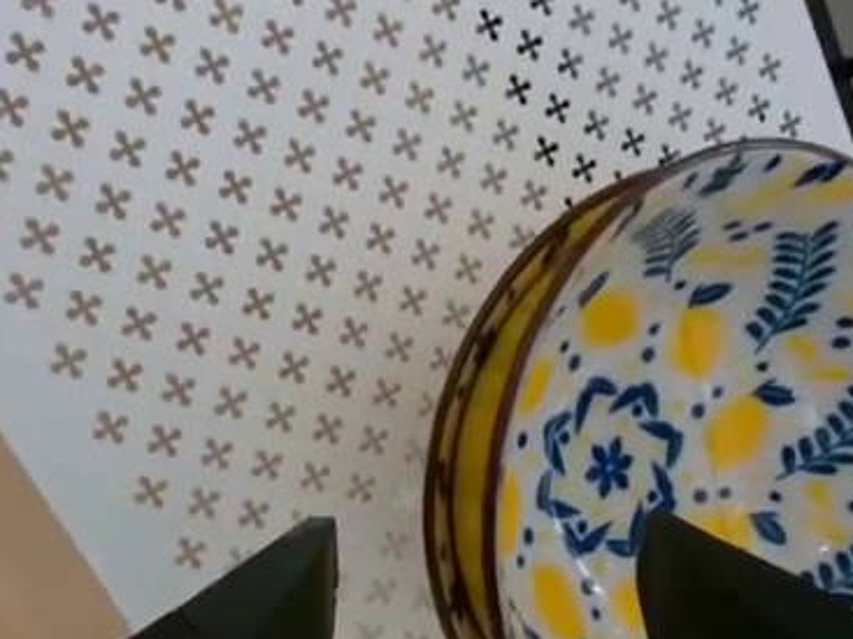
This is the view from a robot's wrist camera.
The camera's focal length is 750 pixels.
- the stacked yellow floral bowls at pixel column 719, row 461 L/R: right
